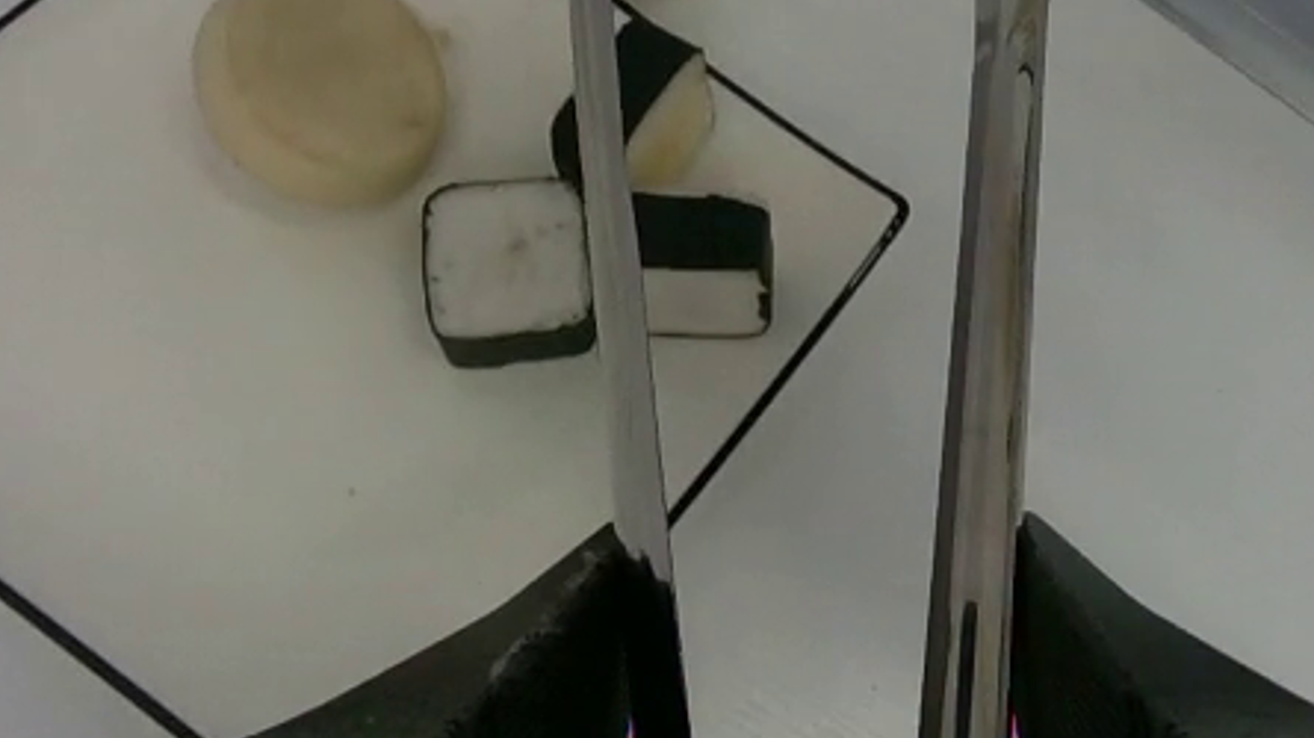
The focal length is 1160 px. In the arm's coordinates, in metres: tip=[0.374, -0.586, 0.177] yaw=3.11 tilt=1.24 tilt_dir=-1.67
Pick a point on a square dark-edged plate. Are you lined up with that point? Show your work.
Square dark-edged plate: pixel (163, 399)
Where the gripper would land, going straight down: (704, 681)
Error right in the picture ≈ -0.137 m
Error up in the picture ≈ 0.065 m
Picture right, in the arm's axes = (cos(yaw), sin(yaw)) = (cos(3.11), sin(3.11)) = (-1.000, 0.032)
Picture up, in the arm's axes = (-sin(yaw), cos(yaw)) = (-0.032, -1.000)
Move = error right × picture right + error up × picture up = -0.137 × (-1.000, 0.032) + 0.065 × (-0.032, -1.000) = (0.135, -0.069) m
New position = tip + move = (0.374, -0.586) + (0.135, -0.069) = (0.509, -0.655) m
Distance to move = √(0.135² + (-0.069)²) = 0.152 m
Lined up (within 0.02 m)? 0.152 ≥ 0.02, so no
